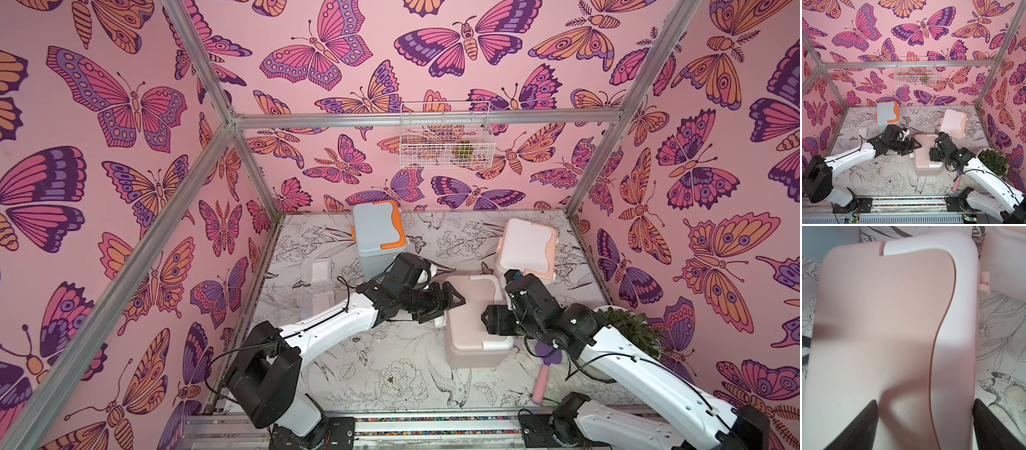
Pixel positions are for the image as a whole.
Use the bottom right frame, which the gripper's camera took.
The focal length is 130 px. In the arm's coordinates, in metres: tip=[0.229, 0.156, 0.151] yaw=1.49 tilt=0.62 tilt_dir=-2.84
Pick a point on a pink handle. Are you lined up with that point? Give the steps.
Pink handle: pixel (984, 285)
Spot straight below the gripper: (925, 407)
Error right in the image ≈ 0.044 m
Error up in the image ≈ 0.085 m
Image right, in the arm's axes = (cos(yaw), sin(yaw)) = (cos(1.49), sin(1.49)) = (0.081, 0.997)
Image up, in the arm's axes = (-sin(yaw), cos(yaw)) = (-0.997, 0.081)
Move = error right × image right + error up × image up = 0.044 × (0.081, 0.997) + 0.085 × (-0.997, 0.081) = (-0.081, 0.051) m
Goal = tip + move = (0.229, 0.156) + (-0.081, 0.051) = (0.148, 0.207) m
Length of the move = √((-0.081)² + 0.051²) = 0.096 m
Lined up (within 0.02 m)? 0.096 ≥ 0.02, so no
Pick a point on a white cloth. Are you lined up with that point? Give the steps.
White cloth: pixel (1016, 400)
Spot straight below the gripper: (925, 407)
Error right in the image ≈ 0.111 m
Error up in the image ≈ -0.034 m, after correcting for the viewing angle (in raw pixels, the point is above the landing spot)
Image right, in the arm's axes = (cos(yaw), sin(yaw)) = (cos(1.49), sin(1.49)) = (0.081, 0.997)
Image up, in the arm's axes = (-sin(yaw), cos(yaw)) = (-0.997, 0.081)
Move = error right × image right + error up × image up = 0.111 × (0.081, 0.997) + (-0.034) × (-0.997, 0.081) = (0.043, 0.108) m
Goal = tip + move = (0.229, 0.156) + (0.043, 0.108) = (0.272, 0.264) m
Length of the move = √(0.043² + 0.108²) = 0.116 m
Lined up (within 0.02 m)? 0.116 ≥ 0.02, so no
